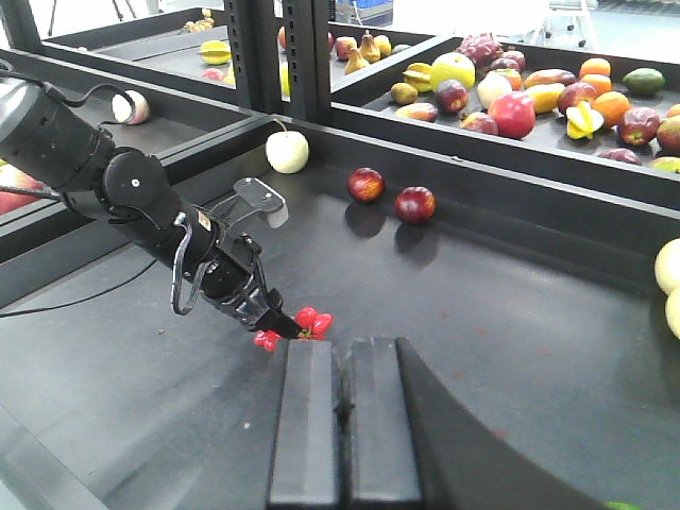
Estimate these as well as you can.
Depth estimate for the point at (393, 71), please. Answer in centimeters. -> about 136.0 cm
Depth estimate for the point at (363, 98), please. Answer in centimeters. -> about 128.8 cm
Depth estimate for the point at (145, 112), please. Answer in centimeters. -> about 124.4 cm
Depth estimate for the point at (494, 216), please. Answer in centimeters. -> about 85.3 cm
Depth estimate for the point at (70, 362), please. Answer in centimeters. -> about 59.5 cm
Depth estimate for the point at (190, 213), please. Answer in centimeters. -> about 48.9 cm
